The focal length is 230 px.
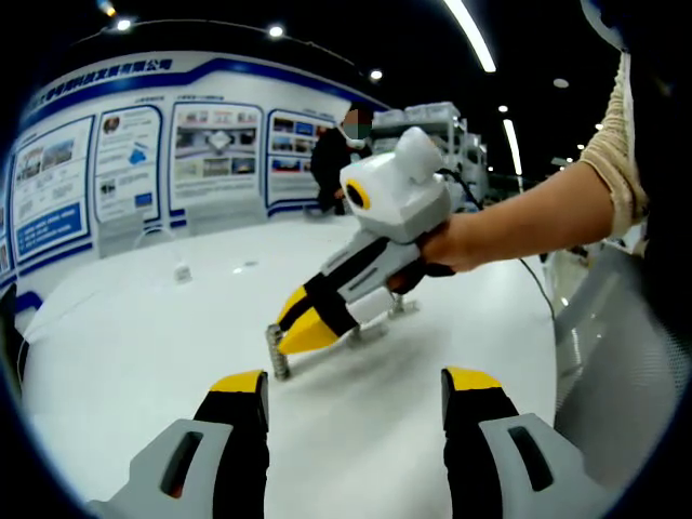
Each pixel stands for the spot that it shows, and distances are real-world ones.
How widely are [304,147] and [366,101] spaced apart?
55.33 inches

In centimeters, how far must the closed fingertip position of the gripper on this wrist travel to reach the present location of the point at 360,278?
7.3

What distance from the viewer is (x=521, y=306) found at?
31.7 centimetres

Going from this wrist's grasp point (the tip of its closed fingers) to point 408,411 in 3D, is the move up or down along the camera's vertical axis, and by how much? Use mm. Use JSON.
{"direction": "down", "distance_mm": 62}

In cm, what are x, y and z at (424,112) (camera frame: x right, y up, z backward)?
(86.6, 177.6, -215.1)

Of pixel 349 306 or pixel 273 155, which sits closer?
pixel 349 306

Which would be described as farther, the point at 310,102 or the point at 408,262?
the point at 310,102

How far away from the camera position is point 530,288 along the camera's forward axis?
1.274 feet

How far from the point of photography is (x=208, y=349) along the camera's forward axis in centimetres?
21.5

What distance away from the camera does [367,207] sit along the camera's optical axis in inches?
6.63

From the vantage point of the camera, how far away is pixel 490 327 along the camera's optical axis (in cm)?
26.9

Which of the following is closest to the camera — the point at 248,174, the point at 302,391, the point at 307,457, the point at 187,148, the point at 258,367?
the point at 307,457

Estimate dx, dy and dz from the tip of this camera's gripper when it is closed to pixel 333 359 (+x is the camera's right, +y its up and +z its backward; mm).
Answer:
(-21, -39, -108)

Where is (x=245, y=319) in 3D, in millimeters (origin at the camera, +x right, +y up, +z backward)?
(-141, -74, -283)

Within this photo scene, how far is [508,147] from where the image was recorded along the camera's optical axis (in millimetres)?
3657

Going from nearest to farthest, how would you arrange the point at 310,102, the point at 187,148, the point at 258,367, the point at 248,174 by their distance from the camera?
the point at 258,367 < the point at 187,148 < the point at 248,174 < the point at 310,102

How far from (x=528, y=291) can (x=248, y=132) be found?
7.910ft

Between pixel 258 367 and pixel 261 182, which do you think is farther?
pixel 261 182

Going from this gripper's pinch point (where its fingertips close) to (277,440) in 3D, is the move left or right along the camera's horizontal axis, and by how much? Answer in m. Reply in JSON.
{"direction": "left", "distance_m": 0.057}

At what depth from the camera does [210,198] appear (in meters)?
1.769

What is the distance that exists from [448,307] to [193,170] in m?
2.173

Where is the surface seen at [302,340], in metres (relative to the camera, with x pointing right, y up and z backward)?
(-0.036, -0.057, -0.165)

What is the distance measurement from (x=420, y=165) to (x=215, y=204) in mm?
1078

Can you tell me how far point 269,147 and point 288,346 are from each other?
7.878 feet

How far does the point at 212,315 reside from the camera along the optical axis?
11.22 inches

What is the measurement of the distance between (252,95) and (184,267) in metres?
2.270

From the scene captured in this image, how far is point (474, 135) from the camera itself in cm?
284.2
